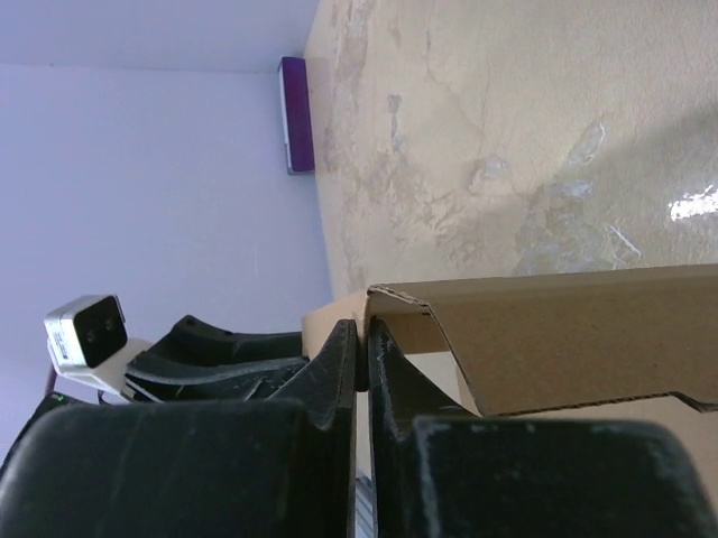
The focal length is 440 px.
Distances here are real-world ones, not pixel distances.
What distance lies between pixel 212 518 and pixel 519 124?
0.911 feet

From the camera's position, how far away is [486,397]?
0.097 m

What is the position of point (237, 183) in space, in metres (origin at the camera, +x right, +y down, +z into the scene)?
(-0.225, -0.160, 0.759)

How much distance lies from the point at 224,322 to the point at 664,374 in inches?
27.72

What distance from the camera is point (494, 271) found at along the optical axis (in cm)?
30.7

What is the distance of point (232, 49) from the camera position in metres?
0.712

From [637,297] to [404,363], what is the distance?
71 mm

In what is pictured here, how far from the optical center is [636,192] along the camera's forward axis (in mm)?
197

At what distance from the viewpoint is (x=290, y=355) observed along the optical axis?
1.028 feet

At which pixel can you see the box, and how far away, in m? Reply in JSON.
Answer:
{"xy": [583, 336], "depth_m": 0.110}

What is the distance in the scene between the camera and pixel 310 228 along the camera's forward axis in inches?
31.05

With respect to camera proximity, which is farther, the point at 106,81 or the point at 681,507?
the point at 106,81

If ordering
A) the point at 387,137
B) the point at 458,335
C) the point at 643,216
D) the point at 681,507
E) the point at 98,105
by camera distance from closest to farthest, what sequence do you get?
the point at 681,507 < the point at 458,335 < the point at 643,216 < the point at 387,137 < the point at 98,105

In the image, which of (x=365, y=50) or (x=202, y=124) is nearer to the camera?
(x=365, y=50)

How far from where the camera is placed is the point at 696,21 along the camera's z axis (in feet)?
0.543

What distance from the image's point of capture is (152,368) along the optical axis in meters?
0.292

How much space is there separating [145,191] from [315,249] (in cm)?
29.4

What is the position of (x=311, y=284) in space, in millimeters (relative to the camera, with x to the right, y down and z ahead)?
(-100, 15, 780)
